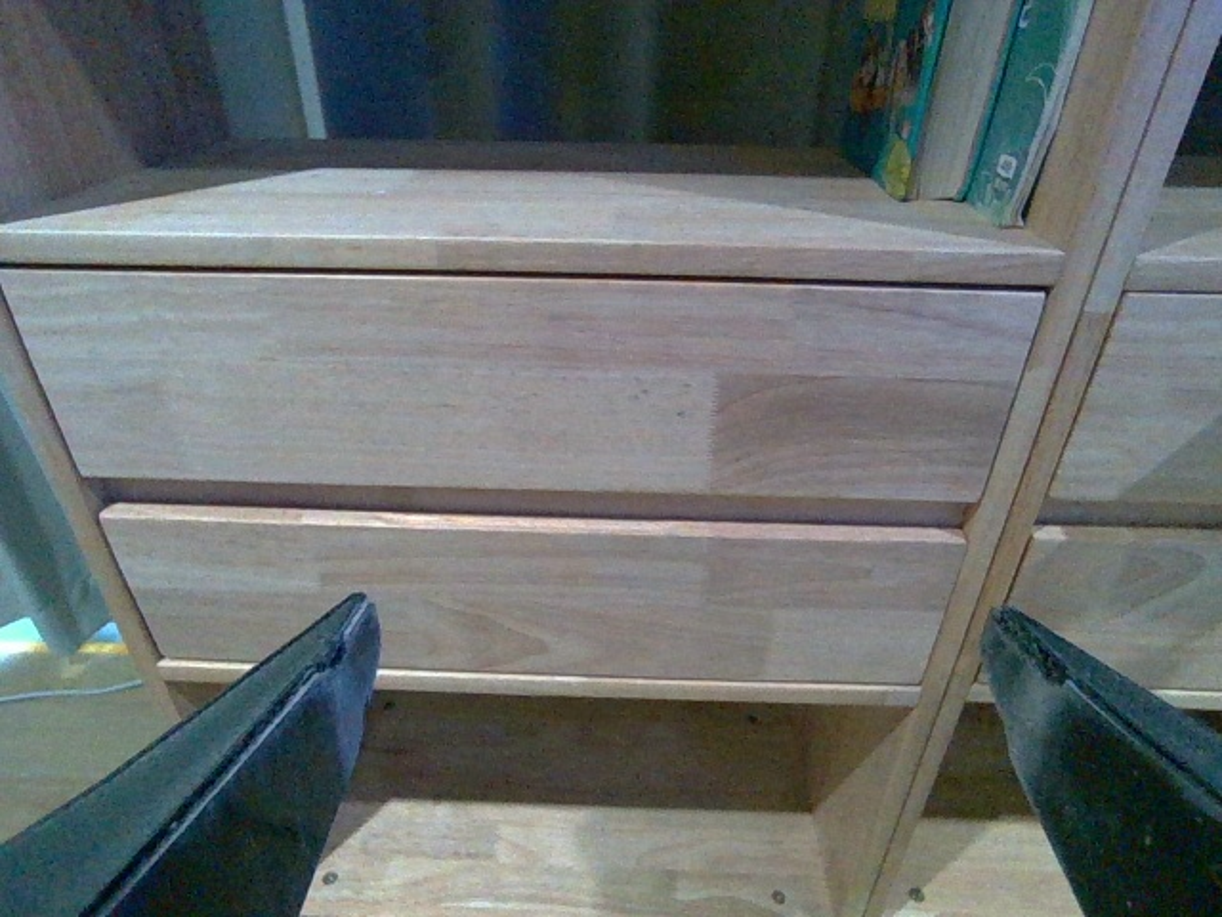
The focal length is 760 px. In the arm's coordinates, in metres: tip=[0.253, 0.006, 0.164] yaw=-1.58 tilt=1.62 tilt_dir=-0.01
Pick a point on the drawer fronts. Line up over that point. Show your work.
Drawer fronts: pixel (537, 383)
Spot straight below the gripper: (660, 829)
Offset right in the image ≈ -0.047 m
Offset up in the image ≈ 0.324 m
Image right, in the arm's axes = (cos(yaw), sin(yaw)) = (cos(-1.58), sin(-1.58)) = (-0.009, -1.000)
Image up, in the arm's axes = (-sin(yaw), cos(yaw)) = (1.000, -0.009)
Move = offset right × image right + offset up × image up = -0.047 × (-0.009, -1.000) + 0.324 × (1.000, -0.009) = (0.324, 0.044) m
Target = tip + move = (0.253, 0.006) + (0.324, 0.044) = (0.577, 0.050) m
Distance to move = √(0.324² + 0.044²) = 0.327 m
Lined up to begin with (within 0.02 m)? 0.327 ≥ 0.02, so no
